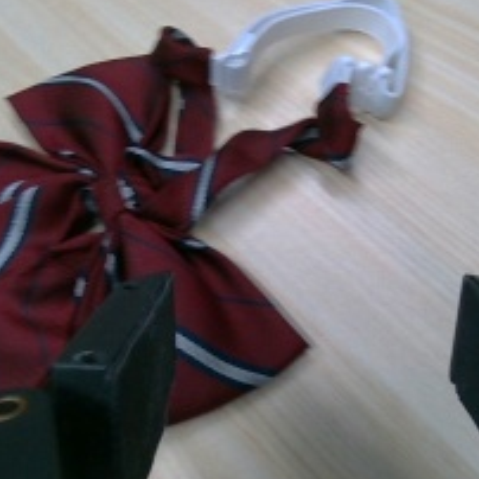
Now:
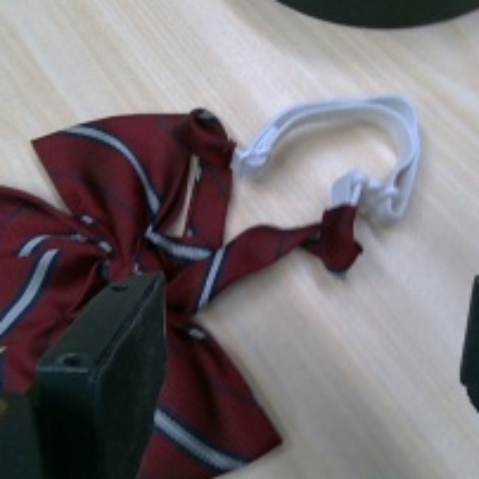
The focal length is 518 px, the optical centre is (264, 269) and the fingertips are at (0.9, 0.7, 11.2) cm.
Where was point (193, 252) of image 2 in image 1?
[181, 165]
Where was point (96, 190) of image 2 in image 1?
[74, 127]
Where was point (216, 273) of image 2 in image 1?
[209, 182]
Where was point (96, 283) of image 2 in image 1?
[81, 213]
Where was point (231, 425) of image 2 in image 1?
[247, 338]
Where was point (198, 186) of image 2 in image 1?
[181, 115]
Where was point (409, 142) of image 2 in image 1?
[394, 31]
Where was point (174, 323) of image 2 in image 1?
[169, 236]
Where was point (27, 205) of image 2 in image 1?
[4, 154]
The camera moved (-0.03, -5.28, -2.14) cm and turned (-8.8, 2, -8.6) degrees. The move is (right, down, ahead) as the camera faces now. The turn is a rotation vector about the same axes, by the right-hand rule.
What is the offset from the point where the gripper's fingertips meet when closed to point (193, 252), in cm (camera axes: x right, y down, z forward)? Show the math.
Match in image 1: (181, 165)
Lens distortion: small
Corrected for the turn = (181, 165) rotated by (8.8, -2, 8.6) degrees = (182, 65)
Parallax in y = 65 - 252 = -187 px
Pixels from centre = 65 - 269 = -204 px
Depth = (focal length * move down - pixels from centre * move ahead) / parallax = (518 * (-5.28) - (-204) * (-2.14)) / (-187) = (-2735.04 - 436.56) / (-187) = -3171.6 / (-187) = 17.0 cm
Right of the camera = (x - centre x) * depth / focal length = (193 - 264) * 17.0 / 518 = -2.3 cm
Down from the camera = (y - centre y) * depth / focal length = (252 - 269) * 17.0 / 518 = -0.6 cm
Offset = (right, down, depth) - fingertips = (-2.3, -0.6, 17.0) - (0.9, 0.7, 11.2) = (-3.2, -1.3, 5.8) cm
Would the fingertips close on that exact spot? no
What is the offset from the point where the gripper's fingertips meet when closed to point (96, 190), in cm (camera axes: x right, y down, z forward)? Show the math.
Match in image 1: (74, 127)
Lens distortion: small
Corrected for the turn = (74, 127) rotated by (8.8, -2, 8.6) degrees = (72, 4)
Parallax in y = 4 - 190 = -186 px
Pixels from centre = 4 - 269 = -265 px
Depth = (focal length * move down - pixels from centre * move ahead) / parallax = (518 * (-5.28) - (-265) * (-2.14)) / (-186) = (-2735.04 - 567.1) / (-186) = -3302.14 / (-186) = 17.8 cm
Right of the camera = (x - centre x) * depth / focal length = (96 - 264) * 17.8 / 518 = -5.8 cm
Down from the camera = (y - centre y) * depth / focal length = (190 - 269) * 17.8 / 518 = -2.7 cm
Offset = (right, down, depth) - fingertips = (-5.8, -2.7, 17.8) - (0.9, 0.7, 11.2) = (-6.7, -3.4, 6.6) cm
Would the fingertips close on that exact spot? no
